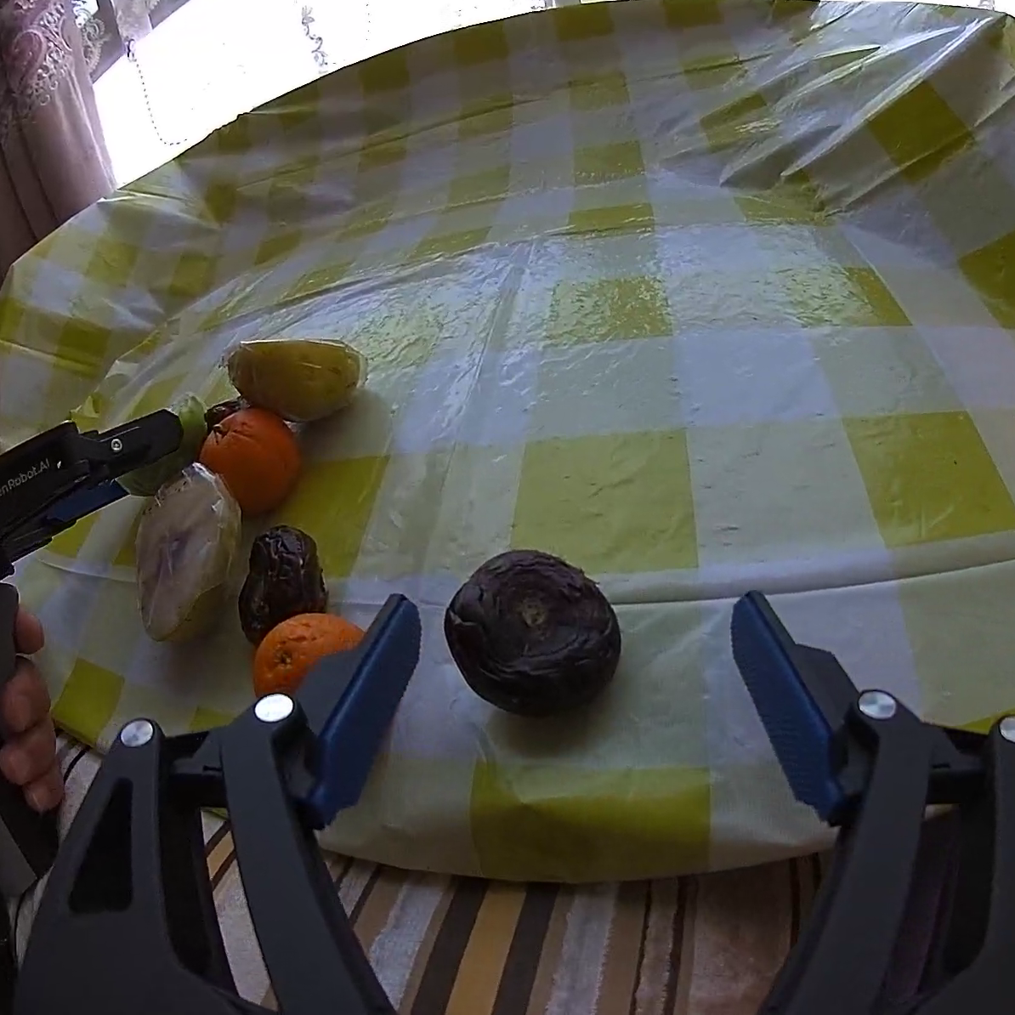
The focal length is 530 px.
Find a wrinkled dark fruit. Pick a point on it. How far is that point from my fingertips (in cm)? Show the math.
Where the fingertips would meet: pixel (582, 614), depth ≈ 12.9 cm
Wrinkled dark fruit: pixel (535, 640), depth ≈ 11.5 cm
Ahead = object depth - fingertip depth = 11.5 - 12.9 = -1.4 cm
Right of the fingertips ≈ -1.1 cm
Down from the fingertips ≈ 0.3 cm
Distance = sqrt(ahead^2 + right^2 + down^2) = sqrt((-1.4)^2 + (-1.1)^2 + 0.3^2) = 1.8 cm
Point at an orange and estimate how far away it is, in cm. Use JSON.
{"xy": [308, 637], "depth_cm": 11.4}
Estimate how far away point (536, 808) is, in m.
0.10
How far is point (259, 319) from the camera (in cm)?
33.1
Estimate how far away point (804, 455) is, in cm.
16.1
